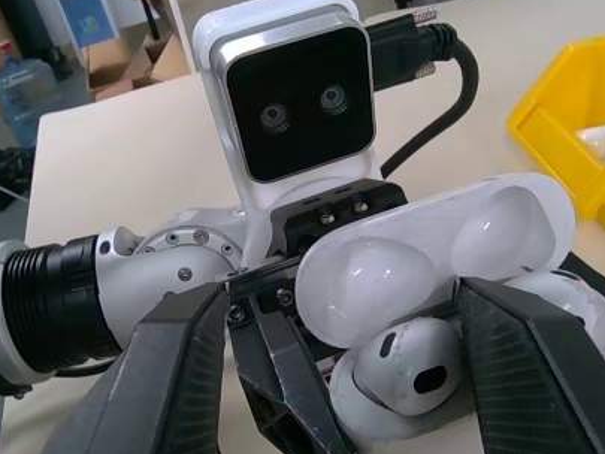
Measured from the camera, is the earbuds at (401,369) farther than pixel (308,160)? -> no
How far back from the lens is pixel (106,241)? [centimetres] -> 26.0cm from the camera.
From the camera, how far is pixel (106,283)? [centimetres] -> 24.9cm.
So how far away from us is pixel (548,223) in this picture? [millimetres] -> Estimated at 106mm.
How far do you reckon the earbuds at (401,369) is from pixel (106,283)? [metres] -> 0.185m or so.
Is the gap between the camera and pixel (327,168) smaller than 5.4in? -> no
